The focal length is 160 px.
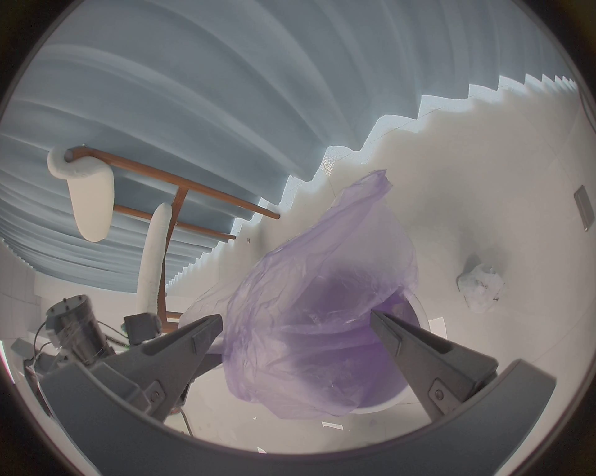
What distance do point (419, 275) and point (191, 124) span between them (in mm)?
708

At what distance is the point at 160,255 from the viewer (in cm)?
28.0

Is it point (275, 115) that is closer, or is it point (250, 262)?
point (275, 115)

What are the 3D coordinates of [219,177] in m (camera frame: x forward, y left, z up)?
(0.490, 0.263, 0.205)

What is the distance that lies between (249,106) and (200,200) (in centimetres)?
41.2

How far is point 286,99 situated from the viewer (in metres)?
0.36

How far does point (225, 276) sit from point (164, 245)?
581 millimetres

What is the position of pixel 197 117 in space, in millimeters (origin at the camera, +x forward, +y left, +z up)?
(329, 273, 331)

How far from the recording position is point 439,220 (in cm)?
31.5

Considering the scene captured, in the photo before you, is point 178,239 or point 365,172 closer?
point 365,172

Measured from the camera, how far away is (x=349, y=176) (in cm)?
49.9

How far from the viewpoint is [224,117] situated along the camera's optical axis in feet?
1.03

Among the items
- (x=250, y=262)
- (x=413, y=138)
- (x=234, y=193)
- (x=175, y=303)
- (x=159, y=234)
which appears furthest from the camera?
(x=175, y=303)

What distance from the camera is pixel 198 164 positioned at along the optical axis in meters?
0.40

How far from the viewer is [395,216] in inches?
15.63

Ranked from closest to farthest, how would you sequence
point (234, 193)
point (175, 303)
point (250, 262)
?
point (234, 193) < point (250, 262) < point (175, 303)

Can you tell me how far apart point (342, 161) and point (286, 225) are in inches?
12.48

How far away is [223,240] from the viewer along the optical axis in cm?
83.9

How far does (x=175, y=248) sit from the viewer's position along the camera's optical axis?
84.2 centimetres

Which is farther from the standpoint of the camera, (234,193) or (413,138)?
(234,193)

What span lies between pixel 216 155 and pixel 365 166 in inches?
18.20

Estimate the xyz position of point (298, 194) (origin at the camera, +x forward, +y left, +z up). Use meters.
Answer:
(0.618, -0.002, 0.171)

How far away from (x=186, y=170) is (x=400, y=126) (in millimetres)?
691
